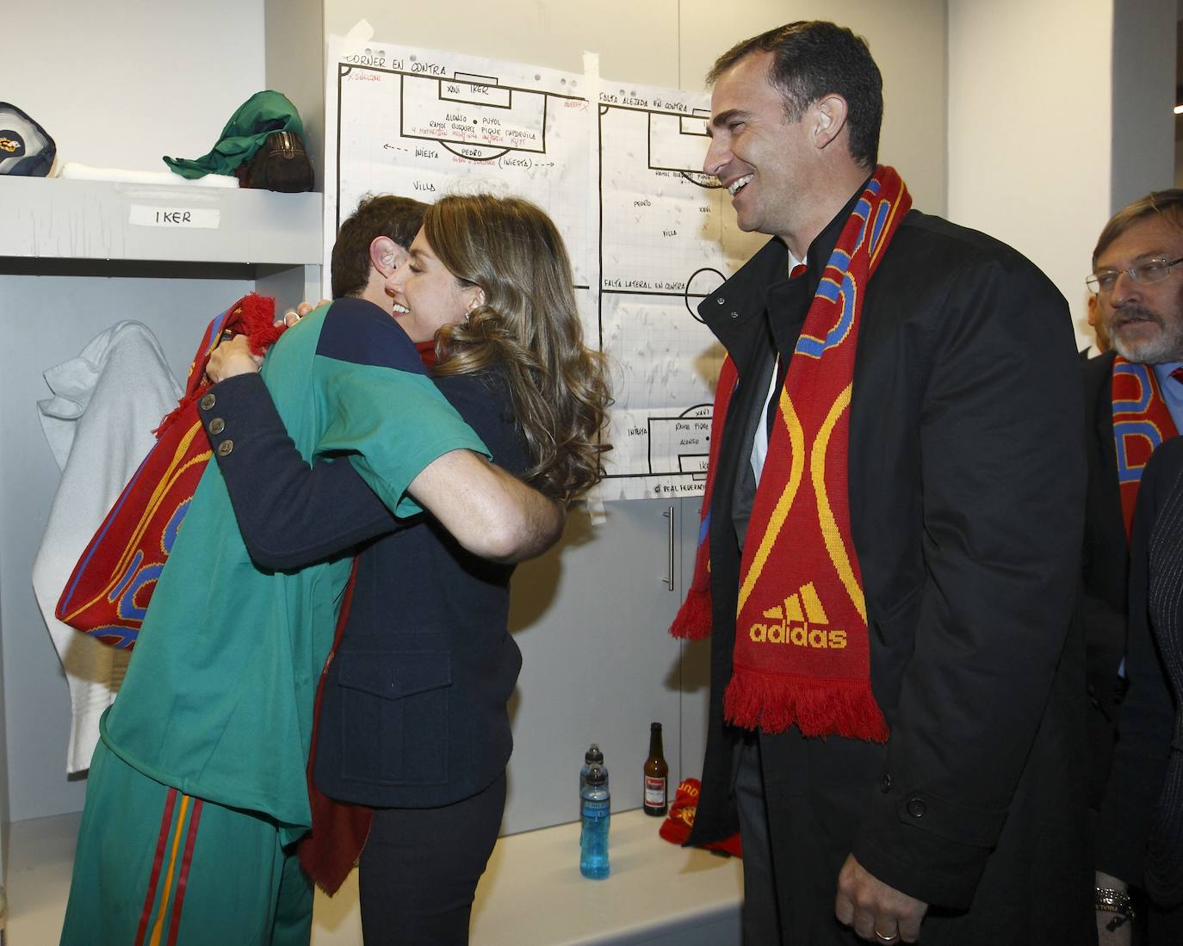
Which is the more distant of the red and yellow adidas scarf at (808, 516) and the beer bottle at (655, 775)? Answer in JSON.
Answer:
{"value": "beer bottle"}
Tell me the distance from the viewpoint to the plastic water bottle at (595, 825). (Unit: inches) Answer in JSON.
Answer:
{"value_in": 117.7}
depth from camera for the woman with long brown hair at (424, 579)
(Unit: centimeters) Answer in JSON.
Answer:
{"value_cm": 210.0}
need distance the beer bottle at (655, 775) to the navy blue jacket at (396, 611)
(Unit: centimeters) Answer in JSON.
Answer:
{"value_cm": 125.0}
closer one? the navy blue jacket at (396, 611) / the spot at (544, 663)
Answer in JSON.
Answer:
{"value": "navy blue jacket at (396, 611)"}
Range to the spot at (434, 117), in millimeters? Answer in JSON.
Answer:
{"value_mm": 2854}
